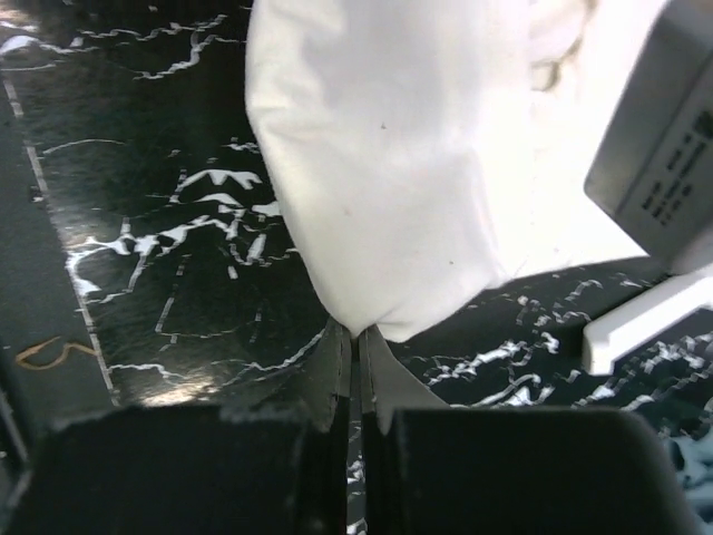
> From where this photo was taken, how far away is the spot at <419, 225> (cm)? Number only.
18.6
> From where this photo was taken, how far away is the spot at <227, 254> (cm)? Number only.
20.7
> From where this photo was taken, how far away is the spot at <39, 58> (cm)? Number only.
15.9
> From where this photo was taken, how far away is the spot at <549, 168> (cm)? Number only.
28.6
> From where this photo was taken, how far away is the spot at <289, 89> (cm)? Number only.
14.3
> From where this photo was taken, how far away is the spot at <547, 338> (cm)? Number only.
33.4
